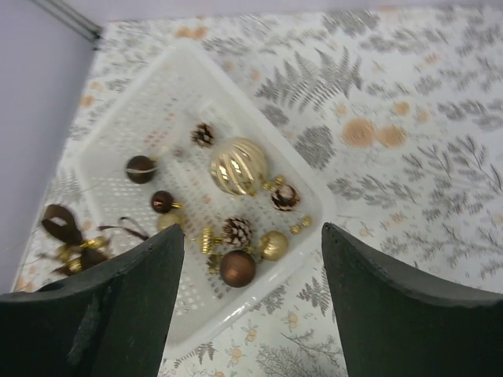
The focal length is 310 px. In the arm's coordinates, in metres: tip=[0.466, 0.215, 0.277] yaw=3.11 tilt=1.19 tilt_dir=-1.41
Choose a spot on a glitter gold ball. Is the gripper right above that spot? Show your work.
Glitter gold ball: at (273, 243)
Spot straight below the gripper: (344, 260)
Error right in the picture ≈ -0.077 m
Error up in the picture ≈ 0.021 m
Picture right, in the arm's axes = (cos(yaw), sin(yaw)) = (cos(3.11), sin(3.11)) = (-1.000, 0.032)
Picture up, in the arm's axes = (-sin(yaw), cos(yaw)) = (-0.032, -1.000)
Move = error right · picture right + error up · picture up = -0.077 · (-1.000, 0.032) + 0.021 · (-0.032, -1.000) = (0.076, -0.023) m
Target = tip + move = (0.466, 0.215) + (0.076, -0.023) = (0.542, 0.192) m
Distance to move = √(0.076² + (-0.023)²) = 0.079 m
Lined up (within 0.02 m)? 0.079 ≥ 0.02, so no
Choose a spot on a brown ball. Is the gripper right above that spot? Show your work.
Brown ball: at (238, 266)
Spot straight below the gripper: (344, 260)
Error right in the picture ≈ -0.122 m
Error up in the picture ≈ -0.006 m
Picture right, in the arm's axes = (cos(yaw), sin(yaw)) = (cos(3.11), sin(3.11)) = (-1.000, 0.032)
Picture up, in the arm's axes = (-sin(yaw), cos(yaw)) = (-0.032, -1.000)
Move = error right · picture right + error up · picture up = -0.122 · (-1.000, 0.032) + (-0.006) · (-0.032, -1.000) = (0.122, 0.002) m
Target = tip + move = (0.466, 0.215) + (0.122, 0.002) = (0.588, 0.217) m
Distance to move = √(0.122² + 0.002²) = 0.122 m
Lined up (within 0.02 m)? 0.122 ≥ 0.02, so no
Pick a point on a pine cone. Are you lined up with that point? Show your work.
Pine cone: at (238, 233)
Spot straight below the gripper: (344, 260)
Error right in the picture ≈ -0.122 m
Error up in the picture ≈ 0.035 m
Picture right, in the arm's axes = (cos(yaw), sin(yaw)) = (cos(3.11), sin(3.11)) = (-1.000, 0.032)
Picture up, in the arm's axes = (-sin(yaw), cos(yaw)) = (-0.032, -1.000)
Move = error right · picture right + error up · picture up = -0.122 · (-1.000, 0.032) + 0.035 · (-0.032, -1.000) = (0.121, -0.039) m
Target = tip + move = (0.466, 0.215) + (0.121, -0.039) = (0.587, 0.176) m
Distance to move = √(0.121² + (-0.039)²) = 0.127 m
Lined up (within 0.02 m)? 0.127 ≥ 0.02, so no
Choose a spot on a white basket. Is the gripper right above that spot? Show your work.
White basket: at (182, 90)
Spot straight below the gripper: (344, 260)
Error right in the picture ≈ -0.214 m
Error up in the picture ≈ 0.262 m
Picture right, in the arm's axes = (cos(yaw), sin(yaw)) = (cos(3.11), sin(3.11)) = (-1.000, 0.032)
Picture up, in the arm's axes = (-sin(yaw), cos(yaw)) = (-0.032, -1.000)
Move = error right · picture right + error up · picture up = -0.214 · (-1.000, 0.032) + 0.262 · (-0.032, -1.000) = (0.206, -0.269) m
Target = tip + move = (0.466, 0.215) + (0.206, -0.269) = (0.672, -0.054) m
Distance to move = √(0.206² + (-0.269)²) = 0.339 m
Lined up (within 0.02 m)? 0.339 ≥ 0.02, so no
